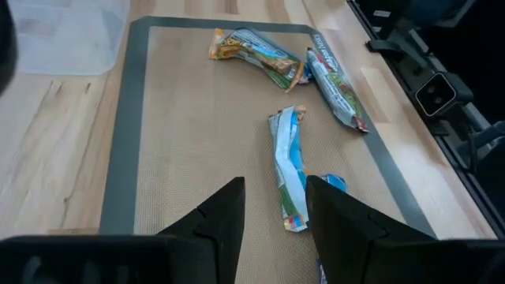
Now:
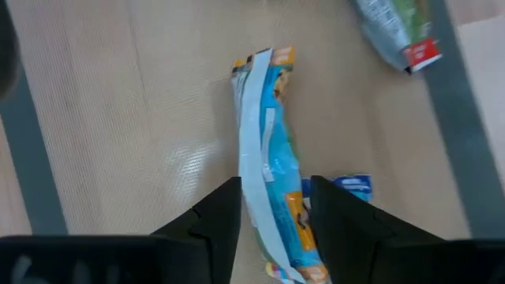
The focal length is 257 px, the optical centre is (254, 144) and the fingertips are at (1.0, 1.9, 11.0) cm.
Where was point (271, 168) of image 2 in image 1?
[290, 160]
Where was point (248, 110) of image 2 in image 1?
[283, 125]
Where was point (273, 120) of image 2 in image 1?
[296, 130]
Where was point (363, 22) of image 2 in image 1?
[333, 110]
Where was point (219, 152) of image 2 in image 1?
[256, 156]
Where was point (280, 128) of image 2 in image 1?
[296, 140]
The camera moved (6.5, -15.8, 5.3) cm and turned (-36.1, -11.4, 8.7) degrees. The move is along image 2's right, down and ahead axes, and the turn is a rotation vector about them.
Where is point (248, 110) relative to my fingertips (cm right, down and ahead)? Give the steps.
In image 1: (283, 125)
Lens distortion: small
With the camera's turn undone = (283, 125) rotated by (36.1, 11.4, -8.7) degrees = (337, -93)
Disparity in y = -93 - 110 = -203 px
Pixels from centre = -93 - 144 = -237 px
Depth = (focal length · move down - pixels from centre · move ahead) / disparity = (257 · (-15.8) - (-237) · 5.3) / (-203) = (-4060.6 - (-1256.1)) / (-203) = -2804.5 / (-203) = 13.8 cm
Right of the camera = (x - centre x) · depth / focal length = (248 - 254) · 13.8 / 257 = -0.3 cm
Down from the camera = (y - centre y) · depth / focal length = (110 - 144) · 13.8 / 257 = -1.8 cm
Offset = (right, down, depth) - fingertips = (-0.3, -1.8, 13.8) - (1.0, 1.9, 11.0) = (-1.3, -3.7, 2.8) cm
Would the fingertips close on that exact spot? no
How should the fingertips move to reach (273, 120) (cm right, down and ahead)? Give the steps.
In image 1: (296, 130)
Lens distortion: small
With the camera's turn undone = (296, 130) rotated by (36.1, 11.4, -8.7) degrees = (356, -89)
Disparity in y = -89 - 120 = -209 px
Pixels from centre = -89 - 144 = -233 px
Depth = (focal length · move down - pixels from centre · move ahead) / disparity = (257 · (-15.8) - (-233) · 5.3) / (-209) = (-4060.6 - (-1234.9)) / (-209) = -2825.7 / (-209) = 13.5 cm
Right of the camera = (x - centre x) · depth / focal length = (273 - 254) · 13.5 / 257 = 1.0 cm
Down from the camera = (y - centre y) · depth / focal length = (120 - 144) · 13.5 / 257 = -1.3 cm
Offset = (right, down, depth) - fingertips = (1.0, -1.3, 13.5) - (1.0, 1.9, 11.0) = (0.0, -3.2, 2.5) cm
Would the fingertips close on that exact spot? no
